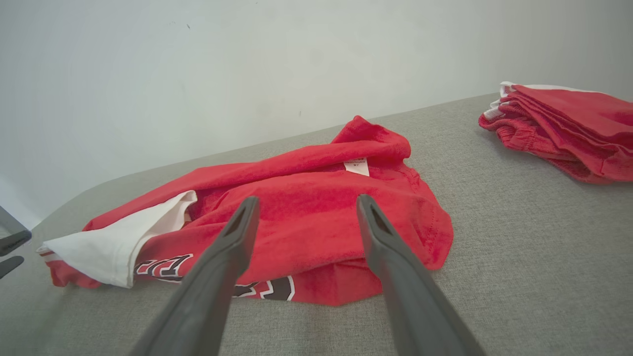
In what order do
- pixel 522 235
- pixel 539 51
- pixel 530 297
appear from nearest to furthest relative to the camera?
1. pixel 530 297
2. pixel 522 235
3. pixel 539 51

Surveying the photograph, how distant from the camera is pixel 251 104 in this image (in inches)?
24.20

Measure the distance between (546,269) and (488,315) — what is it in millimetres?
56

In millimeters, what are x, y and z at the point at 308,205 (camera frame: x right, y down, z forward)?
(-8, 7, 202)

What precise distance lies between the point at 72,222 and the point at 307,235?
1.481 feet

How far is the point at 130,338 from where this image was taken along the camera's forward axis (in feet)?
0.633

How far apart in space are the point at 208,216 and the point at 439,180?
22.6cm

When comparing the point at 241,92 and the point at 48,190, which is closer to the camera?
the point at 241,92

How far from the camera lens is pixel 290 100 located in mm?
603

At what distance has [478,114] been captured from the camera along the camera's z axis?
35.2 centimetres

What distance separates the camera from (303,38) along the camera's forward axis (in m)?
0.526

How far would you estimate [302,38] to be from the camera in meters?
0.526

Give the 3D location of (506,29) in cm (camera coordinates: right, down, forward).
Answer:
(39.5, -35.1, 48.4)

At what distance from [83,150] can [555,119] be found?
3.531ft

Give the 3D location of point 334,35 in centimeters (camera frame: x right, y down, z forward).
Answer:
(3.5, -35.0, 51.9)

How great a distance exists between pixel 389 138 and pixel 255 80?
452 mm

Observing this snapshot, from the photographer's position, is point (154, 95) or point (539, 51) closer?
point (539, 51)

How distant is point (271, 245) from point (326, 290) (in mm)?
52

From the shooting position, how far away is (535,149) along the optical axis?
0.223m

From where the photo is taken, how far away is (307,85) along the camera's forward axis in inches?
22.90

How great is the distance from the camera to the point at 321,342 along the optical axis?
16.2 cm

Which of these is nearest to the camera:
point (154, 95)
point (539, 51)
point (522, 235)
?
point (522, 235)

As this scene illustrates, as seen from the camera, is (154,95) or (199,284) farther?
(154,95)
